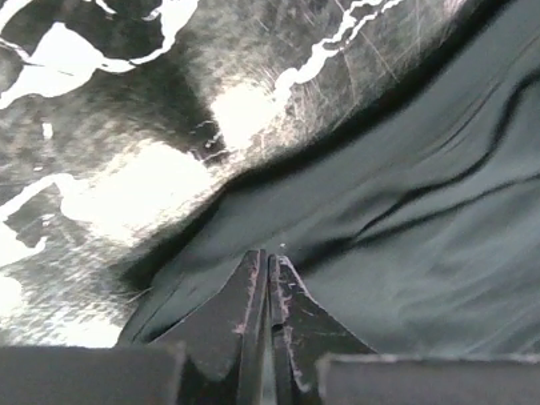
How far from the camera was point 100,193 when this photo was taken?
0.15 metres

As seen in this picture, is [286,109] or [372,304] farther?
[372,304]

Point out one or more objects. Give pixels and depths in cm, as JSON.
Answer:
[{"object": "dark cloth", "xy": [486, 168], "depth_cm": 20.6}]

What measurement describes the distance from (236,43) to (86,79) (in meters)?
0.04

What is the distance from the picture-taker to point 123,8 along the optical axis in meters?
0.12

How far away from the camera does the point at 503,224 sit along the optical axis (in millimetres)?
238

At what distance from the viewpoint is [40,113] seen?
0.13 metres

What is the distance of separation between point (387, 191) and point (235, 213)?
63mm

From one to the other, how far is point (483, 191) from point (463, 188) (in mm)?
15

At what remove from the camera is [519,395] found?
0.119ft

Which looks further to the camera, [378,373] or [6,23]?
[6,23]

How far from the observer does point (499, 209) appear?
23.2cm

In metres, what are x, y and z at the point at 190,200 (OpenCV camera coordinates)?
(-0.025, -0.001, 0.163)

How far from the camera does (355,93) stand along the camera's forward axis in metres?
0.16

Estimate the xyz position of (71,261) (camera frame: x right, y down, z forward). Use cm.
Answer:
(-6.2, 1.9, 16.3)

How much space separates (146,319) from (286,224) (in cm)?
6.3

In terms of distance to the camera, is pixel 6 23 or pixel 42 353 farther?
pixel 6 23

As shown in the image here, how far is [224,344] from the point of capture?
3.25 inches
